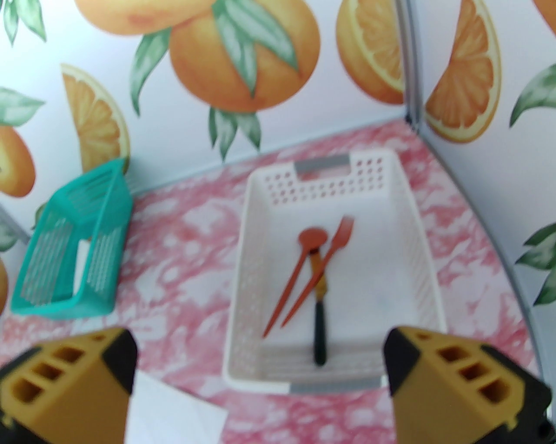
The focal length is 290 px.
1. To keep the part of the white basket at pixel (383, 285) in the shot while discarding one half, left or right, which half goes?
left
2. If I flick the white basket at pixel (383, 285) sideways toward whichever left-or-right border of the image is farthest, does it go left or right?
left
